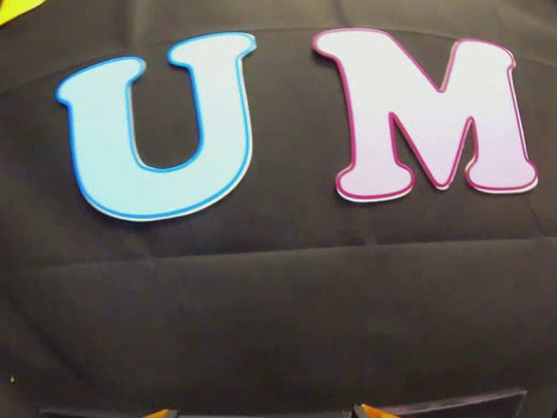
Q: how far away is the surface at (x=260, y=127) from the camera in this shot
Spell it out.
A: four hundred ninety millimetres
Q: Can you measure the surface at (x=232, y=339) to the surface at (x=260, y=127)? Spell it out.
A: three hundred sixty-seven millimetres
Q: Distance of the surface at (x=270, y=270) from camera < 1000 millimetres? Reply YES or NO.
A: YES
